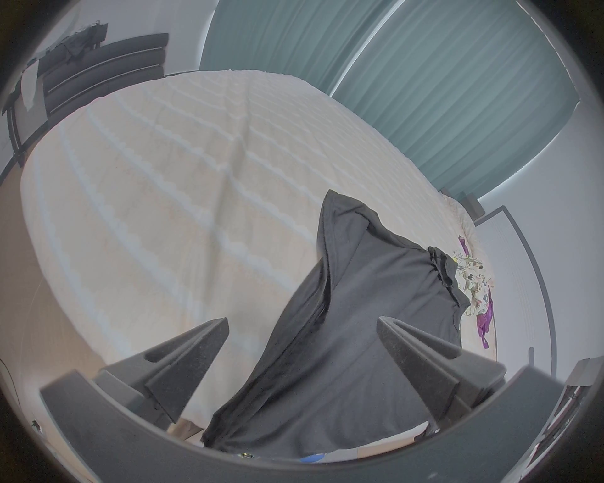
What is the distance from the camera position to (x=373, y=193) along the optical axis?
389 mm

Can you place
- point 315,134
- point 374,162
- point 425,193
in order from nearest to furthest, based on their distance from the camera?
point 315,134 < point 374,162 < point 425,193

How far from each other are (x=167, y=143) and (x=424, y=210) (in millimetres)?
820

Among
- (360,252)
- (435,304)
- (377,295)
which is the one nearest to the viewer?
(377,295)

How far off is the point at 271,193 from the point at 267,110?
31.6 centimetres

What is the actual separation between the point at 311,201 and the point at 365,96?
147.4 cm

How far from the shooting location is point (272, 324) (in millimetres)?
152

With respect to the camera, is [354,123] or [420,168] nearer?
[354,123]

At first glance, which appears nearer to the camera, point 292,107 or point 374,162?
point 292,107

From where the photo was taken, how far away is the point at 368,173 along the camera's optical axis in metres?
0.438

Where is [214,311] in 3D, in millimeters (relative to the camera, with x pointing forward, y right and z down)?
(133, -80, 65)

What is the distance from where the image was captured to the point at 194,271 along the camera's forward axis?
0.138 metres

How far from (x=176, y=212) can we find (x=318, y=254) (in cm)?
18.4

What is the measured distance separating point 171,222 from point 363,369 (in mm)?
282

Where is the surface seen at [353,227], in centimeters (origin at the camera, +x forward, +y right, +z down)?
(26.0, 8.5, -2.2)

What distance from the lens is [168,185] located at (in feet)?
0.529

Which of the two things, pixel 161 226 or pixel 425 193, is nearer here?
pixel 161 226

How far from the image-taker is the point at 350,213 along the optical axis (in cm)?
27.6

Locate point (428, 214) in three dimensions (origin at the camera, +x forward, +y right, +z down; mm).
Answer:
(576, 534, -112)

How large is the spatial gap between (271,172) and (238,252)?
15.1 cm

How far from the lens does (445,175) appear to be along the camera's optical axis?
121.6 cm

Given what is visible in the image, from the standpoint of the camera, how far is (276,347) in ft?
0.448

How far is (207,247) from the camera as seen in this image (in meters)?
0.154
